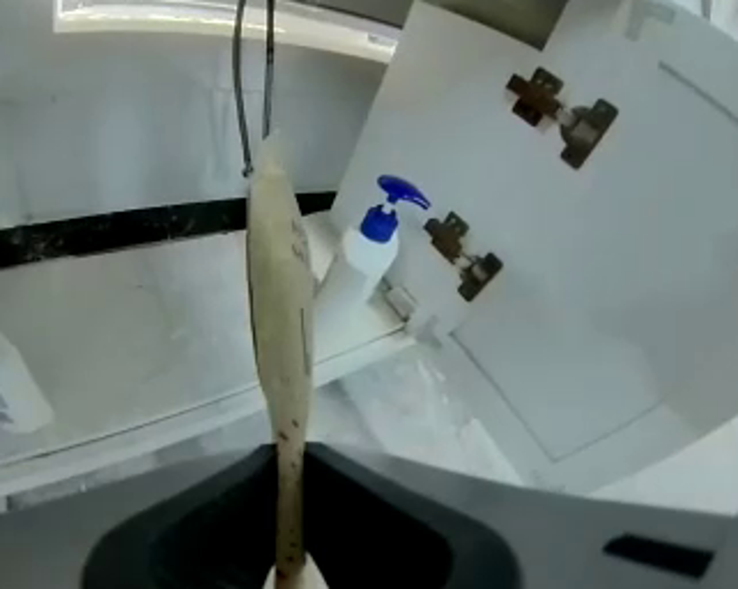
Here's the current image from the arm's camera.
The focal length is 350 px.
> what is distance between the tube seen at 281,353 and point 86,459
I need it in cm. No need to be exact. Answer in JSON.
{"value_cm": 27}
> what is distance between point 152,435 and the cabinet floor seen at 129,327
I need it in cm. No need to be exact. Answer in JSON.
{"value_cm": 12}
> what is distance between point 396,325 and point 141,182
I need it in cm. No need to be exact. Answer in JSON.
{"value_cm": 50}
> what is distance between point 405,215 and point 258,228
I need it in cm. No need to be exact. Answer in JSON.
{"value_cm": 35}
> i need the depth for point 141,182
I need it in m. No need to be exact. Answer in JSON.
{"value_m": 0.51}
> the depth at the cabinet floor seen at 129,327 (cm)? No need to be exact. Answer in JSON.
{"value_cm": 30}
